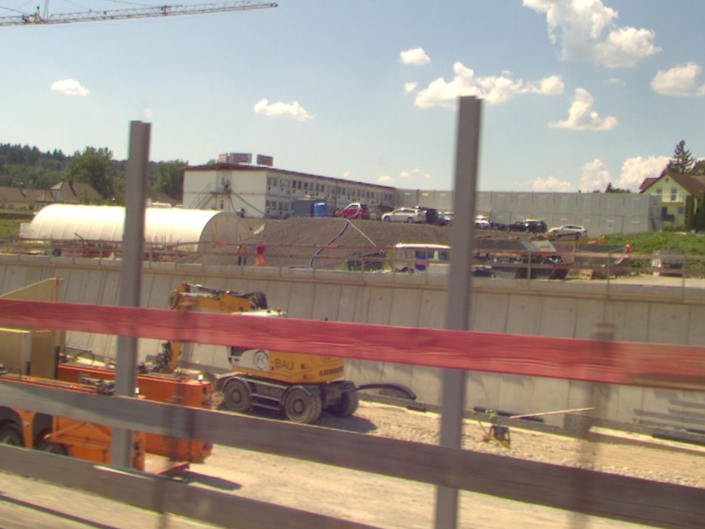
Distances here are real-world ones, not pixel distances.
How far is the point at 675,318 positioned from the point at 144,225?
2195cm

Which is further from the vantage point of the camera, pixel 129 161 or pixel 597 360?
pixel 597 360

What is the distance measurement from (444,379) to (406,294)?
3732 mm

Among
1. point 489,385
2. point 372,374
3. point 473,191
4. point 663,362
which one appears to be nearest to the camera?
point 473,191

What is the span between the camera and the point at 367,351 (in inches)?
1290

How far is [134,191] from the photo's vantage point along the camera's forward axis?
1095cm

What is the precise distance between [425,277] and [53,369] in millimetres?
16730

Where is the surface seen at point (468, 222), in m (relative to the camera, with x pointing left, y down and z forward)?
(-1.28, -0.45, 8.69)

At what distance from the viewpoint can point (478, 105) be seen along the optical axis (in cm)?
858

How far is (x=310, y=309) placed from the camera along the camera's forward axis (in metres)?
34.4

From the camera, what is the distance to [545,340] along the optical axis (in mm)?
29541

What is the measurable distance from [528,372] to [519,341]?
1.18m

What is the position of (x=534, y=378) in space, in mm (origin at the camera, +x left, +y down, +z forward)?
(-6775, 4073, 29440)

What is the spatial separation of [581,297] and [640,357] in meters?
2.91

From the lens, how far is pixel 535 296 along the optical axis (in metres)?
30.1

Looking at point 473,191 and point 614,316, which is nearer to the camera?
point 473,191

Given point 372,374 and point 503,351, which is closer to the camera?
point 503,351

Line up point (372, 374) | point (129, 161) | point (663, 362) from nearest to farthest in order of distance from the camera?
point (129, 161) < point (663, 362) < point (372, 374)

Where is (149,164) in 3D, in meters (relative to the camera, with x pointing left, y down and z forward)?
(2.96, -1.41, 11.10)

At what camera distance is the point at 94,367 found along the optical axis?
61.7ft

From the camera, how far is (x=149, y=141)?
11114mm

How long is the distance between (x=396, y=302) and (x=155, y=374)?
52.5ft

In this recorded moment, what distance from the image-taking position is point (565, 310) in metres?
29.4
